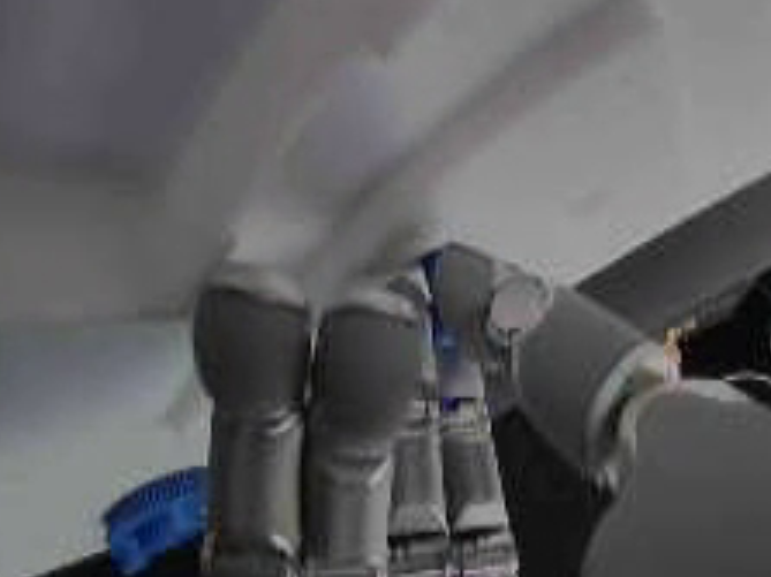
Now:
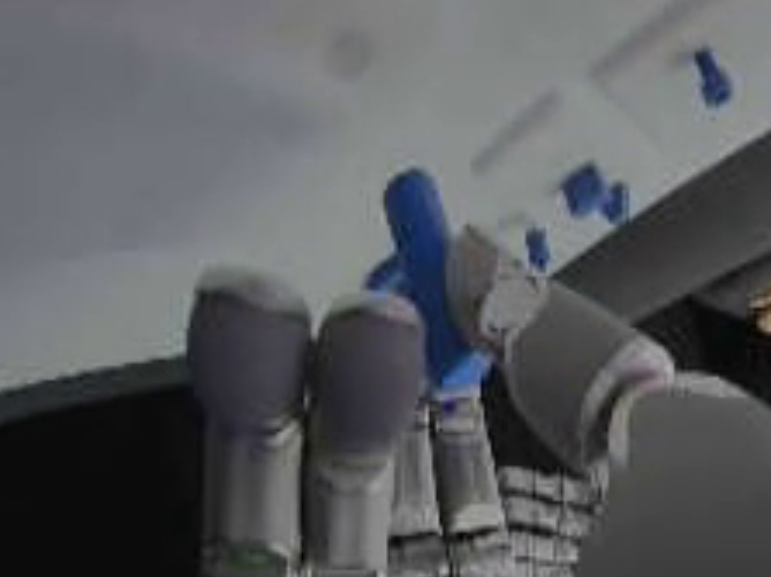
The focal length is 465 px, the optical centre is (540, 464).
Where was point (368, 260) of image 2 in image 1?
[100, 504]
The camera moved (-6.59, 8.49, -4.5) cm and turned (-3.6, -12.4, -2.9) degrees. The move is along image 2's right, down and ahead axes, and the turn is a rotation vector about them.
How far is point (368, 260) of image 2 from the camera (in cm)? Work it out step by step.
Same point in image 1: (100, 504)
Lens distortion: too large to triangulate
Depth ~ 23.8 cm
